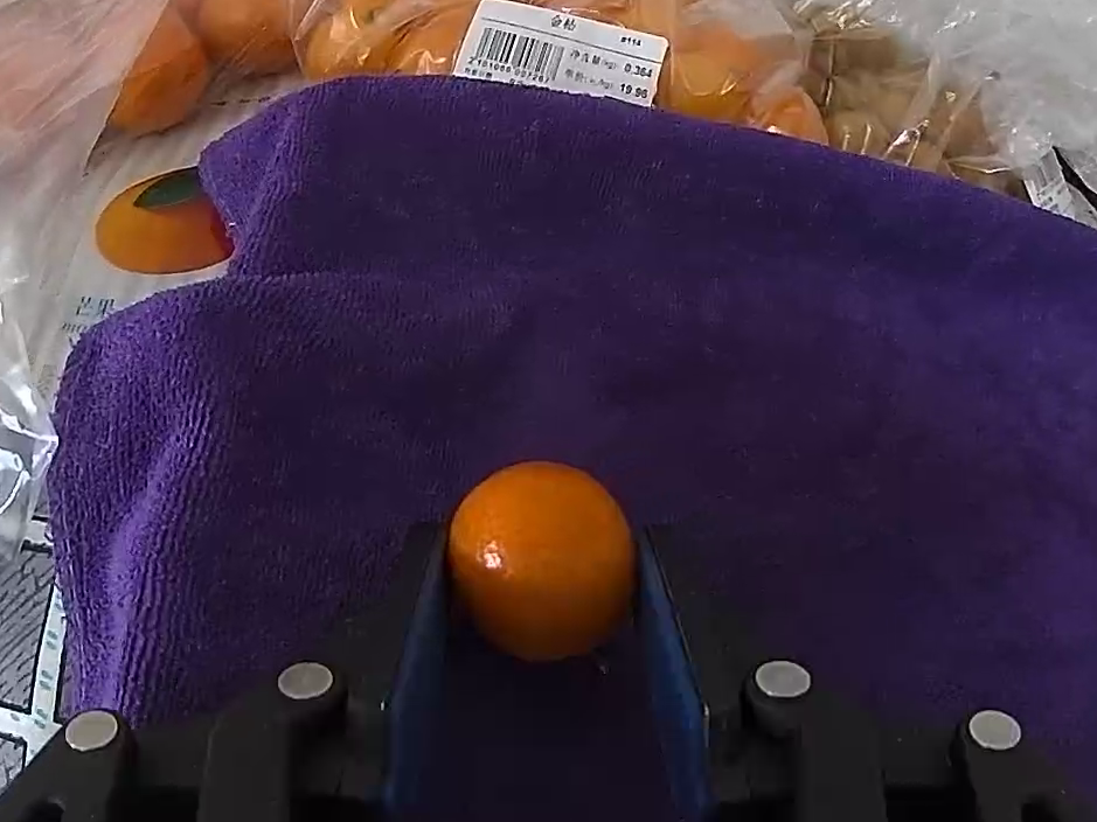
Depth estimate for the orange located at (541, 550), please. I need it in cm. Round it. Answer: About 10 cm.
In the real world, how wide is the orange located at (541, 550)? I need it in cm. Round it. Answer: I'd estimate 3 cm.
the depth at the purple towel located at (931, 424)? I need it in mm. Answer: About 165 mm.
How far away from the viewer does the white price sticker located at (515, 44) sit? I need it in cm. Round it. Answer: It's 19 cm away.
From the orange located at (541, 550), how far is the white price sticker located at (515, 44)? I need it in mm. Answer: 145 mm
